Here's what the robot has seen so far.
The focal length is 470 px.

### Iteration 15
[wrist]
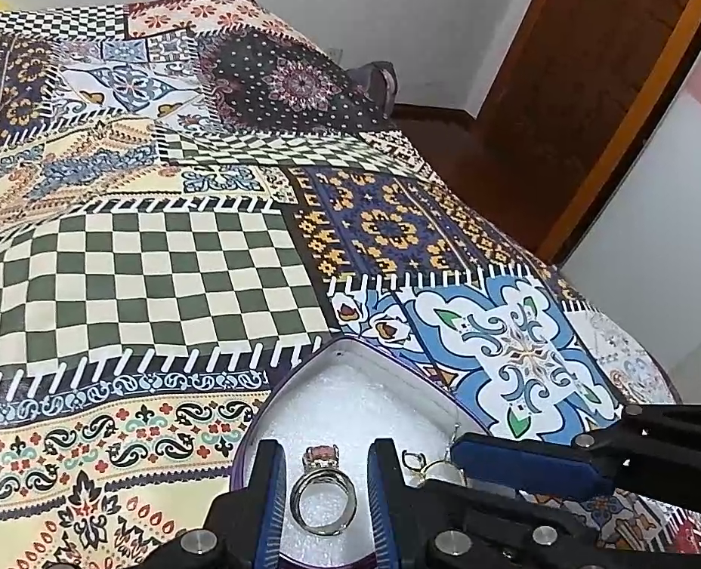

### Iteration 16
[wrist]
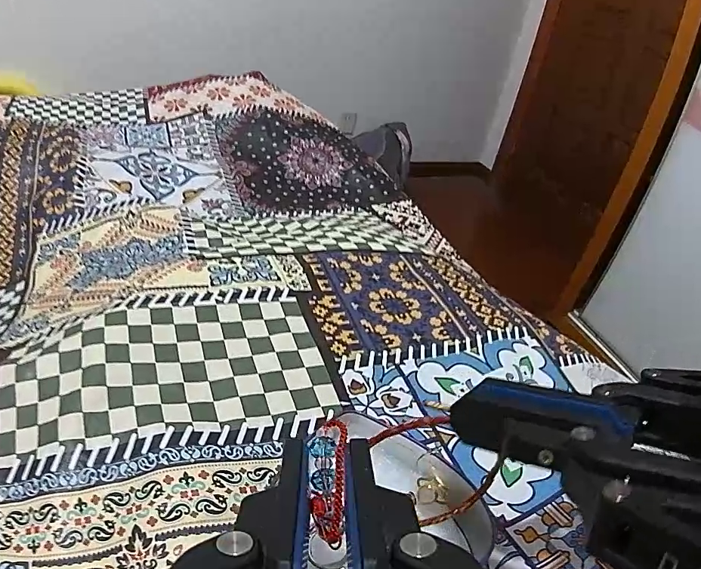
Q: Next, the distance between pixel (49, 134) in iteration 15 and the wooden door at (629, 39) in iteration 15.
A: Measured in 3D, the distance from pixel (49, 134) in iteration 15 to the wooden door at (629, 39) in iteration 15 is 187.4 cm.
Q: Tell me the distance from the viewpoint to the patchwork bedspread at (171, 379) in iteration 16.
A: The patchwork bedspread at (171, 379) in iteration 16 is at a depth of 24.8 cm.

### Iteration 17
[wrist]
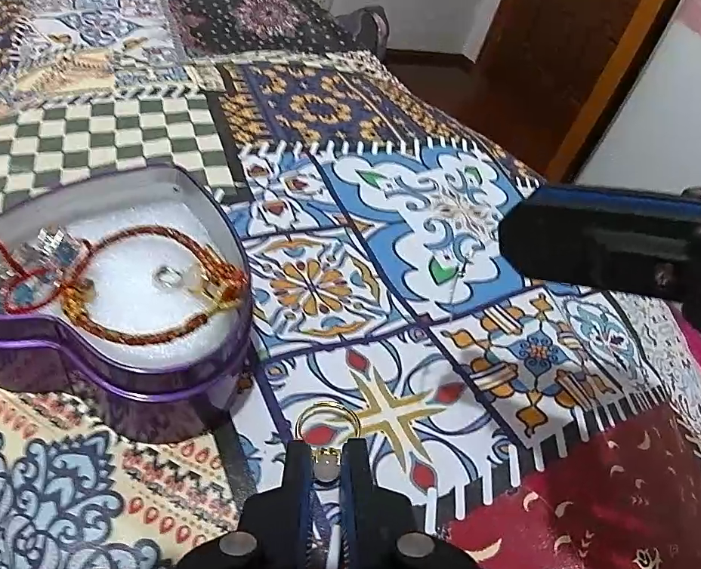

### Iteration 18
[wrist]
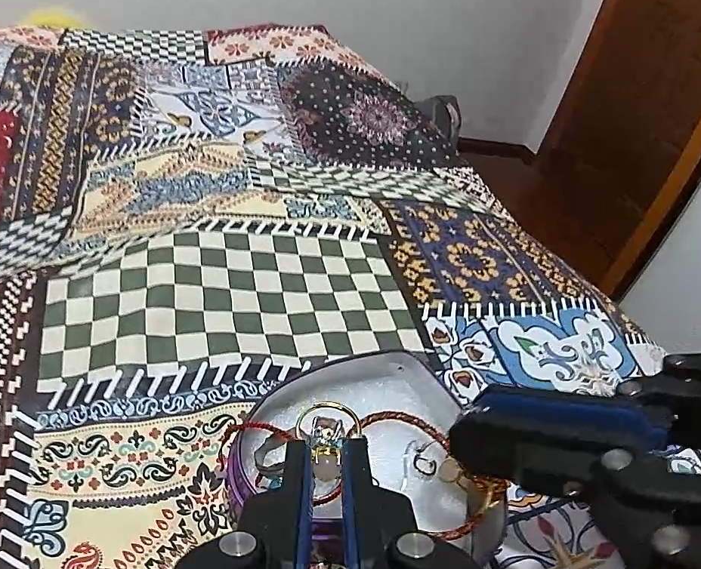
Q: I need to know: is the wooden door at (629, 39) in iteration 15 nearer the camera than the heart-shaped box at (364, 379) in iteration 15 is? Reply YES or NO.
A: NO
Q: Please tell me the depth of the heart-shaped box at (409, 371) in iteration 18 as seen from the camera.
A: The camera is separated from the heart-shaped box at (409, 371) in iteration 18 by 19.8 cm.
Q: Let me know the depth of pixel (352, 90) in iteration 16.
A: Pixel (352, 90) in iteration 16 lies at roughly 168.0 cm from the camera.
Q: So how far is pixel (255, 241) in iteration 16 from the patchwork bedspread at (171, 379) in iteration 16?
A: Measured point to point, pixel (255, 241) in iteration 16 and the patchwork bedspread at (171, 379) in iteration 16 are 18.7 cm apart.
